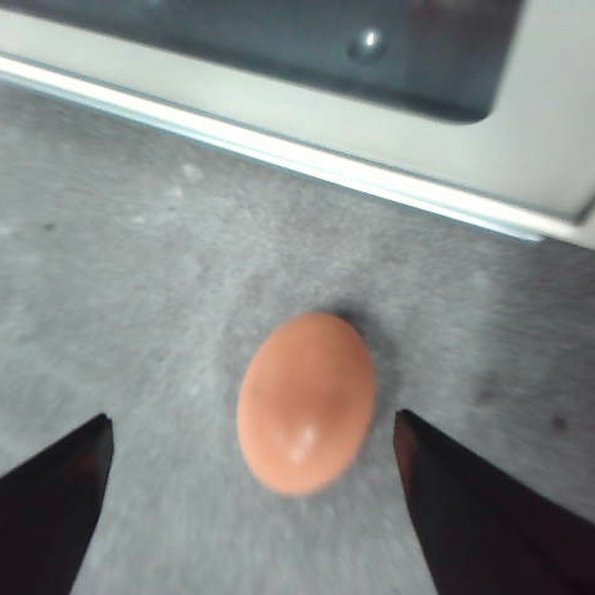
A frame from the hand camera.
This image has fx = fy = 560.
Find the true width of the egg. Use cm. 4 centimetres
